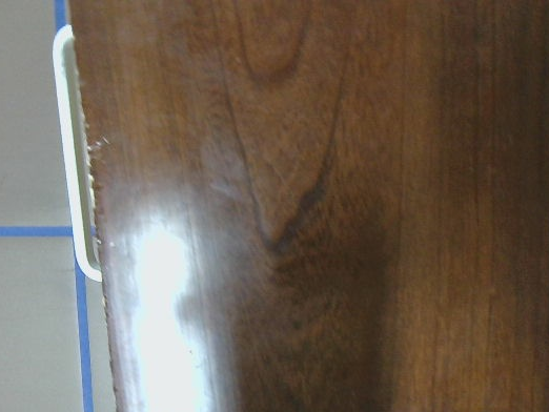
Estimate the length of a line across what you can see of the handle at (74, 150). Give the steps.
Physical size ≈ 17.8 cm
Opposite edges: (60, 29), (89, 277)
Size in pixels = √((89 − 60)² + (277 − 29)²) = 250 px
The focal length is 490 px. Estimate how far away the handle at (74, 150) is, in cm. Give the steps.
Distance from the camera = focal length × physical size / size in pixels = 490 × 17.8 / 250 = 34.9 cm
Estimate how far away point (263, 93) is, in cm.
26.1
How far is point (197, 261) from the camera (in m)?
0.27
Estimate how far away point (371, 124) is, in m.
0.26
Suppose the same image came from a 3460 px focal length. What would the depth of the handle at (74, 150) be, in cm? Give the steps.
Distance from the camera = focal length × physical size / size in pixels = 3460 × 17.8 / 250 = 246.4 cm
